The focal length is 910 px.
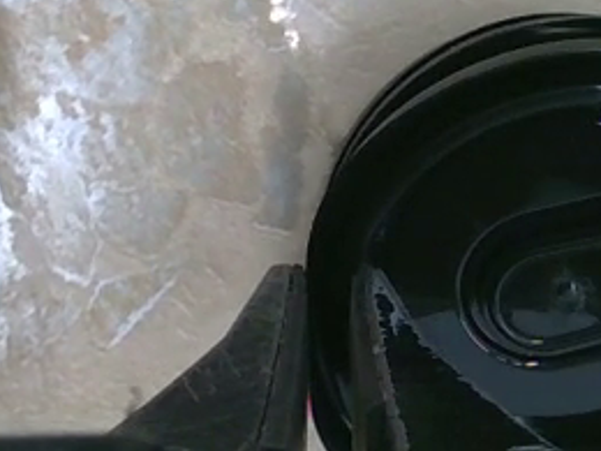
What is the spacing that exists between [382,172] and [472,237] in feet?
0.08

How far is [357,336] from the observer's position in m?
0.12

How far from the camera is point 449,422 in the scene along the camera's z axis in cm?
8.4

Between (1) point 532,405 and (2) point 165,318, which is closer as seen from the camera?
(1) point 532,405

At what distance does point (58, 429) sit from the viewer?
195 mm

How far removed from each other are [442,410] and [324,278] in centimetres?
5.7

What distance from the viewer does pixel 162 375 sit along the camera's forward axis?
0.20 meters

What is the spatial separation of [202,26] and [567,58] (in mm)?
74

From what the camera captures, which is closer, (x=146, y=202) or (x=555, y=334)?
(x=555, y=334)

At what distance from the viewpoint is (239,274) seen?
0.19 metres

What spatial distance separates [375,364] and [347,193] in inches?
1.75

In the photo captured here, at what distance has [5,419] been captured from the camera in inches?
7.63

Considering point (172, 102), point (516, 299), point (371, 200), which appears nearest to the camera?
point (371, 200)

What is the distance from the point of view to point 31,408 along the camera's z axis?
0.19 meters

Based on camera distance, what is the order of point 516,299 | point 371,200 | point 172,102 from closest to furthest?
point 371,200, point 516,299, point 172,102

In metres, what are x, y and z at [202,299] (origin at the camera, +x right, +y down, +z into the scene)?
(-0.020, 0.015, 0.192)

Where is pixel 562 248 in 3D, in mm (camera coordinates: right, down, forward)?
(45, 4, 154)

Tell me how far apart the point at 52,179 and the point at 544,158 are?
9.5 cm

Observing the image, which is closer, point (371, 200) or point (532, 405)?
point (371, 200)

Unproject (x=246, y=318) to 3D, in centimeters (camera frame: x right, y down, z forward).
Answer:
(-0.7, 1.2, 11.9)

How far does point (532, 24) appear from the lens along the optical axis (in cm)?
16.8

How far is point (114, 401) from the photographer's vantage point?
0.20 m

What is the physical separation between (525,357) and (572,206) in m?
0.03
